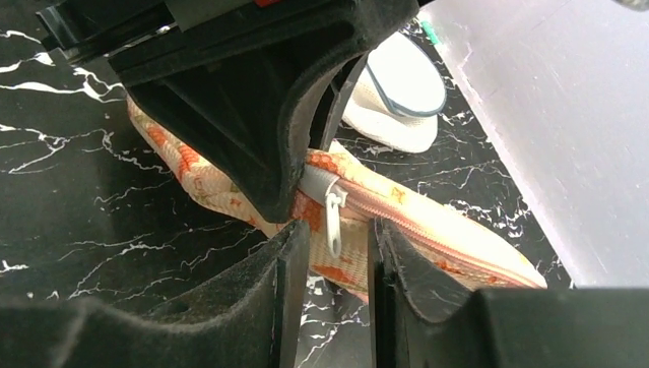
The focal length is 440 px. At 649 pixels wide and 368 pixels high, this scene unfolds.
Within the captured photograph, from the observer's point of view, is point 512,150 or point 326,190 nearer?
point 326,190

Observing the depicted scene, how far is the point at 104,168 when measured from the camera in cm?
32.0

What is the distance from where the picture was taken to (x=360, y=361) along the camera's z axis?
34.9 centimetres

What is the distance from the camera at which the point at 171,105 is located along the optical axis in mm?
152

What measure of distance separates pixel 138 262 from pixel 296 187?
18.5 cm

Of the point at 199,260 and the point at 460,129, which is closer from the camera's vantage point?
the point at 199,260

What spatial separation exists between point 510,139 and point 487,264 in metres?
0.539

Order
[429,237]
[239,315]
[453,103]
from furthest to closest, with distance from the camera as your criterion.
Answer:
[453,103] > [429,237] > [239,315]

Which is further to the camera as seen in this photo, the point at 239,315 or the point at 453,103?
the point at 453,103

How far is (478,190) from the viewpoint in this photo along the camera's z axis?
55.0 centimetres

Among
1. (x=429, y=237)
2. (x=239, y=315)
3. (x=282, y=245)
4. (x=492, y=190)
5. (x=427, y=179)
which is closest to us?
(x=239, y=315)

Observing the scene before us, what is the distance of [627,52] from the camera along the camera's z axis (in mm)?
504

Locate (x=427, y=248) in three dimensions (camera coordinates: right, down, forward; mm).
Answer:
(34, 22, 146)

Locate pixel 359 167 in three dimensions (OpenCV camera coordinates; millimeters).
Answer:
(12, -6, 153)

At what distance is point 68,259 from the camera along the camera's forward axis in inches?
11.09

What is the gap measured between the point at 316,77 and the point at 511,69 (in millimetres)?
602

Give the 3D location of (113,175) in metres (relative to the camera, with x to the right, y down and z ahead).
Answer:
(-0.147, -0.006, 0.320)

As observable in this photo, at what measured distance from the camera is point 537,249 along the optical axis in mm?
557

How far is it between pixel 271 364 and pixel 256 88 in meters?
0.079

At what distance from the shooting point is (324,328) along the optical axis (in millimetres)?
347

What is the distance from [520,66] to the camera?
1.991 feet

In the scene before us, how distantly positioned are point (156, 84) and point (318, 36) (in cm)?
7.1

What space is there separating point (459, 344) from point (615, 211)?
0.614 metres
